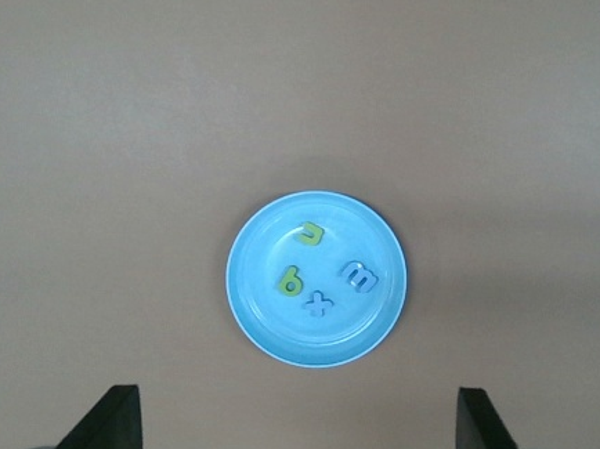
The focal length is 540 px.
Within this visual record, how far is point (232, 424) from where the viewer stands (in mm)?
645

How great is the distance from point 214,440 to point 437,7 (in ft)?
1.84

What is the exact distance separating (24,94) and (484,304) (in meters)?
0.57

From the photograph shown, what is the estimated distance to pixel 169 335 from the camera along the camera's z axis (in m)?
0.64

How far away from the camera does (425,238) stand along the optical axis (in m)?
0.60

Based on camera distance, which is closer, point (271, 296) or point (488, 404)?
point (488, 404)

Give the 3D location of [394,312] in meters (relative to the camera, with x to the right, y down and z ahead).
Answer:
(0.106, 0.098, 0.594)

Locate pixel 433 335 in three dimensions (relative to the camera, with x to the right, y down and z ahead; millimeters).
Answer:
(156, 129, 617)

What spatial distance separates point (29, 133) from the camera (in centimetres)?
61.5

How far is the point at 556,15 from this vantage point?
565 mm

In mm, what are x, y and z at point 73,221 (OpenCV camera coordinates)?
(-257, -3, 625)

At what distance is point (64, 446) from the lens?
121 millimetres

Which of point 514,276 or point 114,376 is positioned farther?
point 114,376

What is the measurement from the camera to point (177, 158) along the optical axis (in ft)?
2.00

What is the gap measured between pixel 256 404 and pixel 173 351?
116 millimetres

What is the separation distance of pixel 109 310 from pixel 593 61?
0.62m

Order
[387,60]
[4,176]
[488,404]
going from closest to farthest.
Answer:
[488,404] → [387,60] → [4,176]

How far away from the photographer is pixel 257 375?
0.64 metres

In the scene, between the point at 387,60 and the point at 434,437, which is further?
the point at 434,437

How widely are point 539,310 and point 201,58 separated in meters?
0.48

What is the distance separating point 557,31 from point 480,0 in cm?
9.2

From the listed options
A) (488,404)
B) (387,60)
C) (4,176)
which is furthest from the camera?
(4,176)

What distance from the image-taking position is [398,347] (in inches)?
24.47
